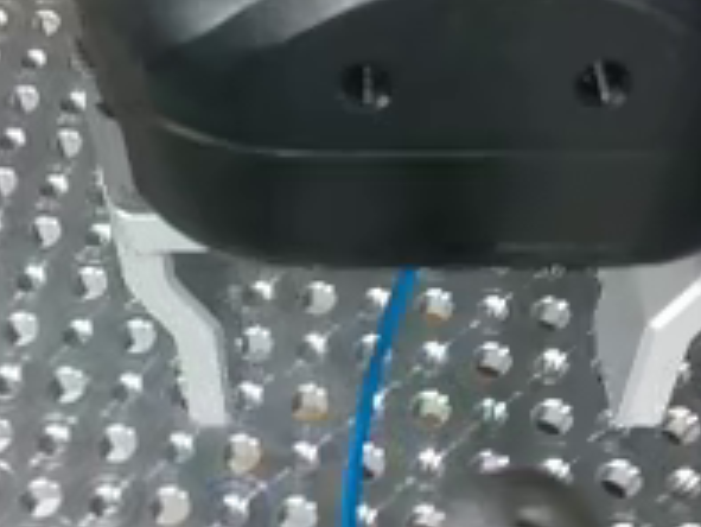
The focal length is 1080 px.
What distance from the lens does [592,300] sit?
0.26 meters

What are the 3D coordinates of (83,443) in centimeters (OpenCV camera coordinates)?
(-6.0, 4.1, 24.2)

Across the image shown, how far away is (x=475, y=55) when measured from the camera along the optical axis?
0.255ft

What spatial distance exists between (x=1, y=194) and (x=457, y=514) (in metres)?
0.14

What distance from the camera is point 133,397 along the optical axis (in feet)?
0.81

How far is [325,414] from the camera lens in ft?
0.81

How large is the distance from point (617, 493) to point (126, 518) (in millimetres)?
108

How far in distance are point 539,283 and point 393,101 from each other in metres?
0.19

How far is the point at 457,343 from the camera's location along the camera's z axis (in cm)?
25.6

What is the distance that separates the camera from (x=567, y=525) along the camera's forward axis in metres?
0.23

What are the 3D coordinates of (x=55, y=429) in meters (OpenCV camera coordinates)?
(-0.067, 0.038, 0.244)

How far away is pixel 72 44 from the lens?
1.015 feet

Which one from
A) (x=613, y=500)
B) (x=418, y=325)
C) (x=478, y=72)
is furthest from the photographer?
(x=418, y=325)

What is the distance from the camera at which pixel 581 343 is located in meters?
0.26

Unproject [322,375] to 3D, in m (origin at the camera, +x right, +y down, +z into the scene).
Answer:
(-0.007, 0.026, 0.252)

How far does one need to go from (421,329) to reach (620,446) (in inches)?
2.11

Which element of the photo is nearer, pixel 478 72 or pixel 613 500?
pixel 478 72

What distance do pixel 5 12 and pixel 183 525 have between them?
16.7cm

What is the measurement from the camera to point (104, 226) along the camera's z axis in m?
0.28

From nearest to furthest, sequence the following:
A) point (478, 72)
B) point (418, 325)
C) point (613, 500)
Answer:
point (478, 72)
point (613, 500)
point (418, 325)

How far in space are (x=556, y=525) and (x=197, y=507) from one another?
3.08 inches
